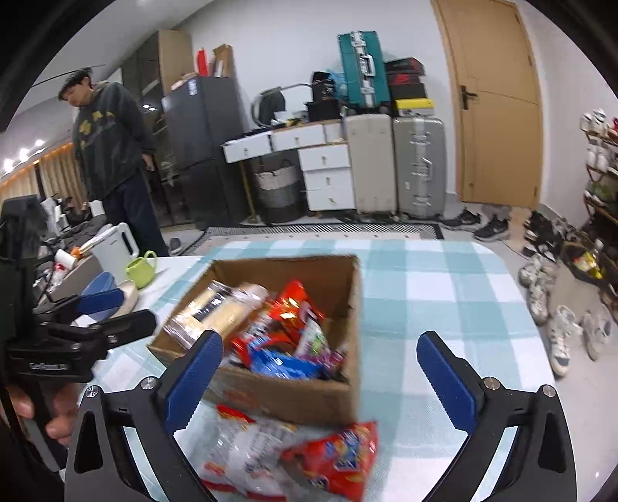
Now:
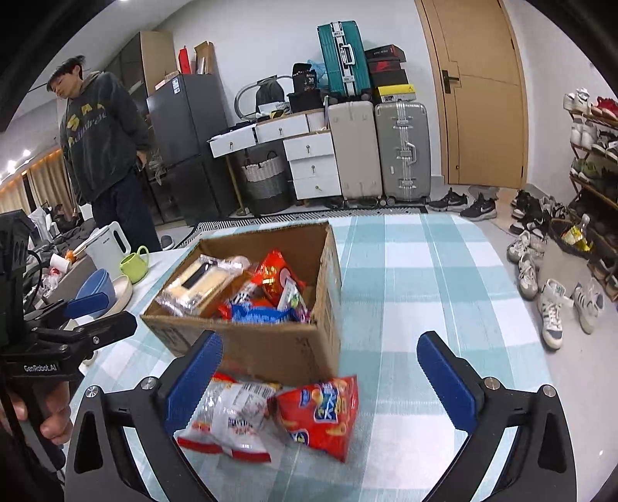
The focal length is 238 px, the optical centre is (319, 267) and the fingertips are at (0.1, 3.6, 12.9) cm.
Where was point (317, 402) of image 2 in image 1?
[340, 453]
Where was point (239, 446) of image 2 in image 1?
[254, 488]
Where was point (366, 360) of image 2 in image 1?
[387, 402]
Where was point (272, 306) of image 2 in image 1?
[292, 342]
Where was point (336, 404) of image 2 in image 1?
[358, 452]
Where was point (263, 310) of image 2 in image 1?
[287, 360]
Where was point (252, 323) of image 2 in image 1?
[277, 376]
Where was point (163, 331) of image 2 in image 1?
[171, 362]
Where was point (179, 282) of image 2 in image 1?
[190, 311]
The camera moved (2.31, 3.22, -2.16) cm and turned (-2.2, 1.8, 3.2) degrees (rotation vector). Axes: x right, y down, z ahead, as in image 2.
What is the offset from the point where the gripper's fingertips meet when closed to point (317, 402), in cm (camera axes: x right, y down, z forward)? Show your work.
In image 1: (340, 453)
Lens distortion: too large to triangulate
Depth by eye ≈ 18.4 cm
Right of the camera ≈ -0.2 cm
Down from the camera ≈ 11.9 cm
From the fingertips = (right, down, depth) - fingertips = (-0.2, 11.9, 18.4) - (0.1, 3.6, 12.9) = (-0.3, 8.3, 5.5) cm
Between the fingers? no
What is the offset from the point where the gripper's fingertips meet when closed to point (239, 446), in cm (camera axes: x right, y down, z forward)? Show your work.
In image 1: (254, 488)
Lens distortion: too large to triangulate
Depth by eye ≈ 16.3 cm
Right of the camera ≈ -7.4 cm
Down from the camera ≈ 16.5 cm
From the fingertips = (right, down, depth) - fingertips = (-7.4, 16.5, 16.3) - (0.1, 3.6, 12.9) = (-7.5, 12.9, 3.4) cm
Between the fingers? no
